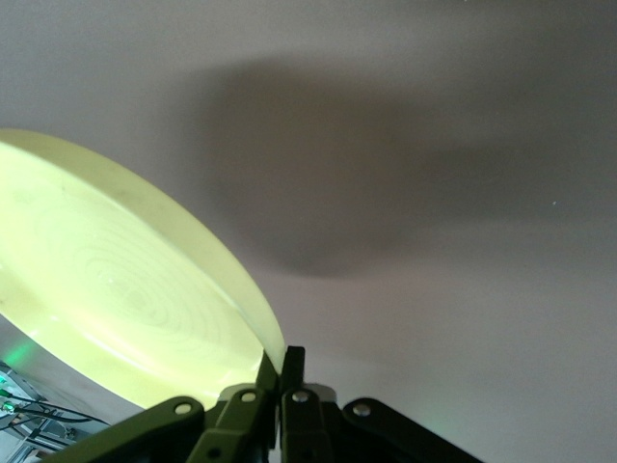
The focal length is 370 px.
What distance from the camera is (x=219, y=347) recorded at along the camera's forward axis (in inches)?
7.35

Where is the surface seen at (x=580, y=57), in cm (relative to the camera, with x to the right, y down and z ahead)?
(13.6, -8.8, 18.6)

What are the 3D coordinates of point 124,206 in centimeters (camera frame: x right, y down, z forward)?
(-5.3, -0.7, 10.5)

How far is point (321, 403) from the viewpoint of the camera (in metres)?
0.118

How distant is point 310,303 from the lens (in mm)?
373

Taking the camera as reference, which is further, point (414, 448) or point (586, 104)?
point (586, 104)

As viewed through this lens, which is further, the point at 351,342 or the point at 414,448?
the point at 351,342

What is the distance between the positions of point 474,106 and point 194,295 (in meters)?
0.185

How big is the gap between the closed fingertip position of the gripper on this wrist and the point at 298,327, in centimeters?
24.7

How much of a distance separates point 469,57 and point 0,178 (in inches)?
8.97

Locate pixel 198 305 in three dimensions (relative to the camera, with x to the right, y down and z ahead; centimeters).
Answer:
(-5.1, 3.3, 16.9)

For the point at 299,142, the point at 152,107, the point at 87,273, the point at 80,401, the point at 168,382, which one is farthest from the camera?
the point at 80,401

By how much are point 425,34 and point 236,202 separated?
19.3 centimetres

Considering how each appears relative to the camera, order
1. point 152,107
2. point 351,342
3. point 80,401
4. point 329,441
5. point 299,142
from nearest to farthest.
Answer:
point 329,441, point 299,142, point 152,107, point 351,342, point 80,401

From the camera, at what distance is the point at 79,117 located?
32.1 centimetres

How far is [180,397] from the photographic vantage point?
0.371 ft

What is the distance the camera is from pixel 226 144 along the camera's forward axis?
288 millimetres

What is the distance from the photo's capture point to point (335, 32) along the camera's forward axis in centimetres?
21.5

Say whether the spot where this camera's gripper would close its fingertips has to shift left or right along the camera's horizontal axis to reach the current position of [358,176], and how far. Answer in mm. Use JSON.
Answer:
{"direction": "right", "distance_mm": 45}

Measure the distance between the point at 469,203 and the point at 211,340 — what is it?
0.613 ft

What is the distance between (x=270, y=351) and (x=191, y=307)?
0.187 feet

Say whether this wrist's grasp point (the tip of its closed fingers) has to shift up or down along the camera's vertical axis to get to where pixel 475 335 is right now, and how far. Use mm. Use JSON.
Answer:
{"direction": "down", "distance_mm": 30}

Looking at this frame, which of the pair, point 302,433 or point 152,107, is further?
point 152,107

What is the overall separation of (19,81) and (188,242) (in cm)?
32.5

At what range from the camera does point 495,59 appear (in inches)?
7.79

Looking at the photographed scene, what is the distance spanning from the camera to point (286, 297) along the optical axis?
38.0 centimetres

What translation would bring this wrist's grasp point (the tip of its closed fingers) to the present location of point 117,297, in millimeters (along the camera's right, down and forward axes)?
(-88, -27, 25)
